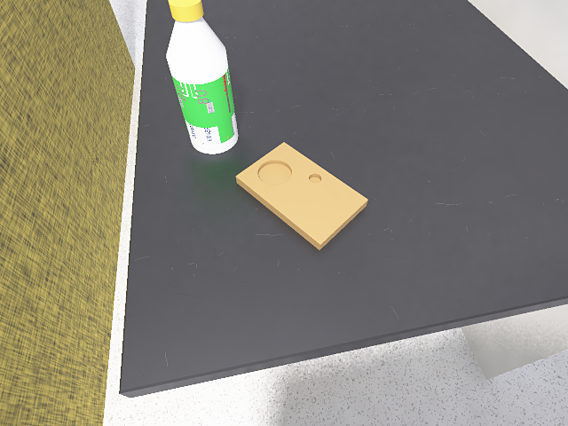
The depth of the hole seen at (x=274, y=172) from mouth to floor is 6 mm.
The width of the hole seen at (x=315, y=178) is 15 mm.
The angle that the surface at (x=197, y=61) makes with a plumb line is 28 deg.
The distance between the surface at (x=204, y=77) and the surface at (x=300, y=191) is 156 mm.
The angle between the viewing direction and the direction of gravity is 35 deg.
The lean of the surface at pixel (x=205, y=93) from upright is 0 deg.
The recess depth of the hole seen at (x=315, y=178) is 7 mm.
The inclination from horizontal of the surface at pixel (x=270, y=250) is 0 deg.
